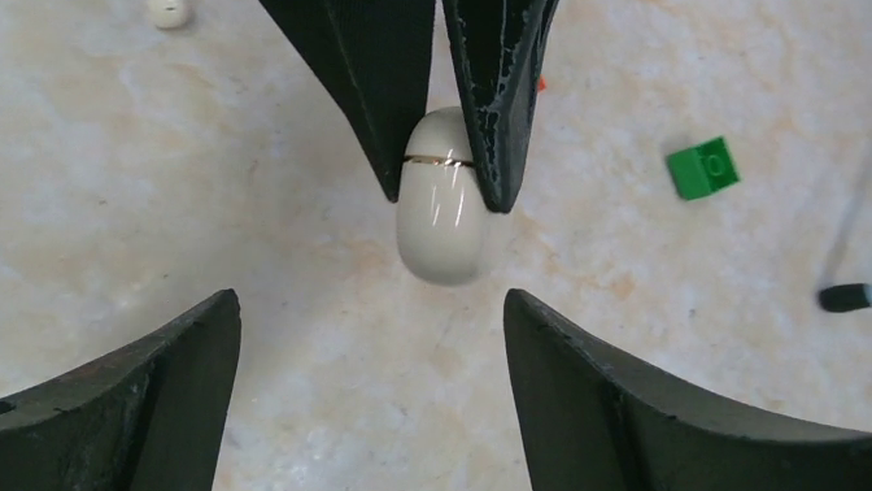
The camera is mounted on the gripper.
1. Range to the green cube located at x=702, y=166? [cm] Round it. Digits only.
34
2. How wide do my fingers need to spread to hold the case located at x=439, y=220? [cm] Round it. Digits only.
2
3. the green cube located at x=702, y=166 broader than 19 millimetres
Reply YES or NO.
YES
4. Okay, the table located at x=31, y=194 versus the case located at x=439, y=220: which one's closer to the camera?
case
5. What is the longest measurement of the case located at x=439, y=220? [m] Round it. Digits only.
0.04
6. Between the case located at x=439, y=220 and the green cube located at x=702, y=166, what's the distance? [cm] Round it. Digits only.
28
